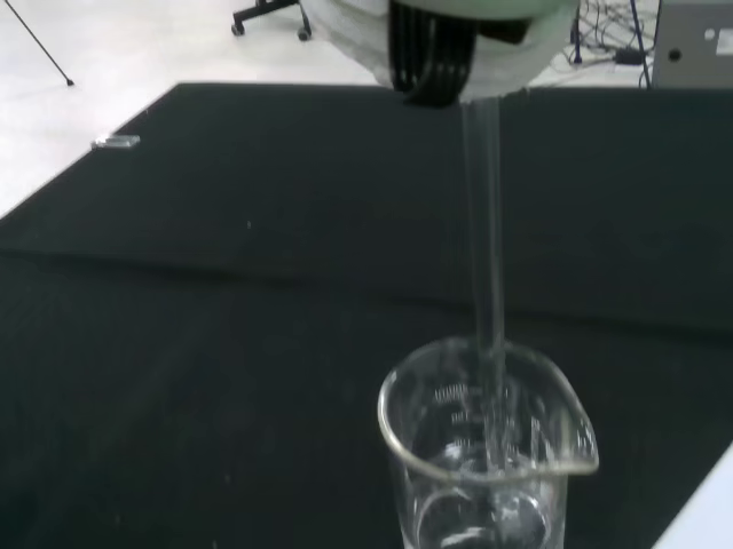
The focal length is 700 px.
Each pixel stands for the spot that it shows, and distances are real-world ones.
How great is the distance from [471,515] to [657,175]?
35.2 centimetres

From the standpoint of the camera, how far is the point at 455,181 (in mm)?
554

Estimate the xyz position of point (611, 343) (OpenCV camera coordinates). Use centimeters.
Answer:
(13.4, 3.8, 39.0)

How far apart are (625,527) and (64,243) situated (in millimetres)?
446

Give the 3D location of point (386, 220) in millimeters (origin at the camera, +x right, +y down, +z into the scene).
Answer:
(12, -42, 520)

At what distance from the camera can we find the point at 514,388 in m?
0.268

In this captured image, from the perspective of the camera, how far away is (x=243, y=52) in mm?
3035

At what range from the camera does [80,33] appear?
11.571 ft

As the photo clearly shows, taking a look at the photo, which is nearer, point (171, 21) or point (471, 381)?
point (471, 381)

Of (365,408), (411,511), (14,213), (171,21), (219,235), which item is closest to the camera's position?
(411,511)

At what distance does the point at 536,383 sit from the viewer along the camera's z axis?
0.257 m

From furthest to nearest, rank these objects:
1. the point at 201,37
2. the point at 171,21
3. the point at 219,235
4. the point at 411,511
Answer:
the point at 171,21 > the point at 201,37 > the point at 219,235 > the point at 411,511

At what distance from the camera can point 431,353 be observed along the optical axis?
0.262 meters

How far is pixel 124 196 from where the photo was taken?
599 mm

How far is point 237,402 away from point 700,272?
0.287 meters

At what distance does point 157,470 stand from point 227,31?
3231mm

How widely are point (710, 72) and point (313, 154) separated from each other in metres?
1.693

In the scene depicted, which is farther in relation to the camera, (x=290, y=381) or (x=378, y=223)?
(x=378, y=223)

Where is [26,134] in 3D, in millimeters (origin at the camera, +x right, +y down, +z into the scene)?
(-1271, -526, 2621)

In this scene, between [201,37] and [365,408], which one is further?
[201,37]

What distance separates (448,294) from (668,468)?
0.545 feet

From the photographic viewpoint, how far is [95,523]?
336 millimetres

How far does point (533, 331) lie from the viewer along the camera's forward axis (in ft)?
1.332
